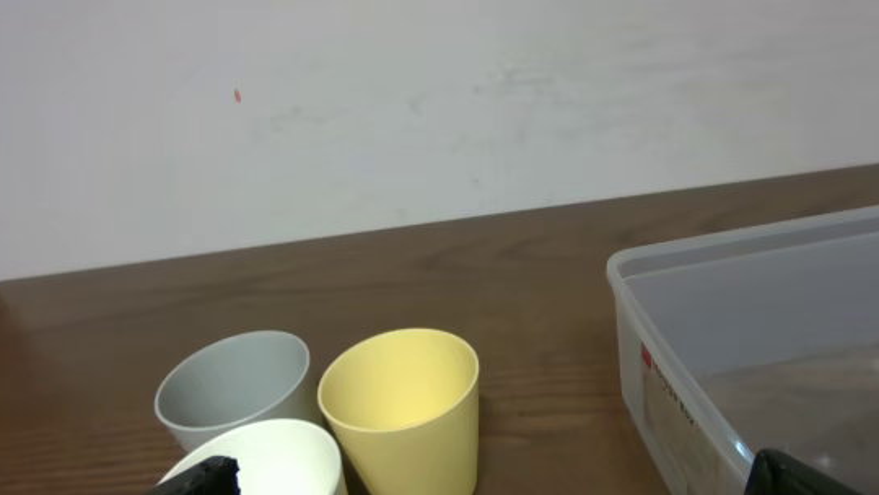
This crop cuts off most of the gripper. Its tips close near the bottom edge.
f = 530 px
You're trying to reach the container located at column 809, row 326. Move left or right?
right

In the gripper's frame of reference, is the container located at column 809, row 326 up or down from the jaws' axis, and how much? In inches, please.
down 3.9

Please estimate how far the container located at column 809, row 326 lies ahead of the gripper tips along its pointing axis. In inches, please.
9.4

